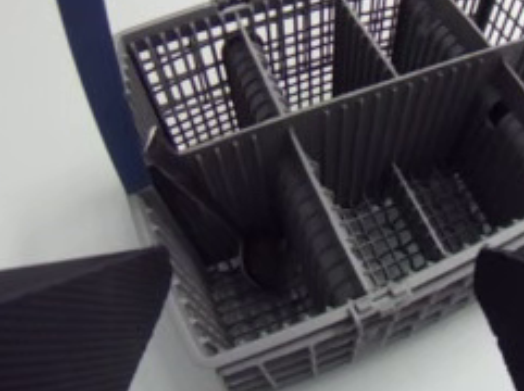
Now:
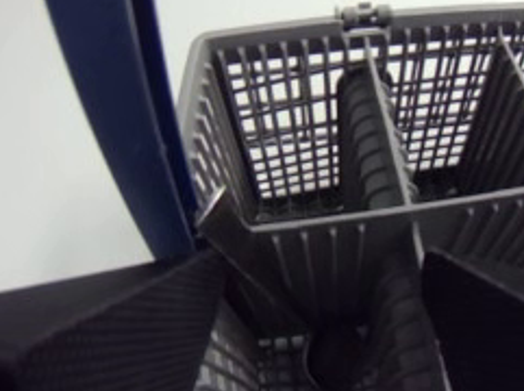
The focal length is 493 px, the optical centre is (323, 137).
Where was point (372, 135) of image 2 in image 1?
[252, 83]
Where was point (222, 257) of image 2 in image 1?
[166, 181]
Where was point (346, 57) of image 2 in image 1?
[224, 30]
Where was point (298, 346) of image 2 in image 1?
[236, 265]
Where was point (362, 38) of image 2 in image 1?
[232, 13]
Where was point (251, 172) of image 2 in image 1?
[169, 135]
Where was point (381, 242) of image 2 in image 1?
[271, 146]
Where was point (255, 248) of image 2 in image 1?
[186, 167]
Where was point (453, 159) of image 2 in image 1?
[326, 95]
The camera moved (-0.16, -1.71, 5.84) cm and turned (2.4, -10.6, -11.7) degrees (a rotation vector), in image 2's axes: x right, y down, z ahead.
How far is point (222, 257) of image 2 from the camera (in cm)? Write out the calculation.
Match in image 1: (166, 181)
Lens distortion: too large to triangulate
Depth ≈ 11.0 cm
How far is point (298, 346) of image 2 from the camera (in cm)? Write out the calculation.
Match in image 1: (236, 265)
Lens distortion: too large to triangulate
Depth ≈ 20.2 cm
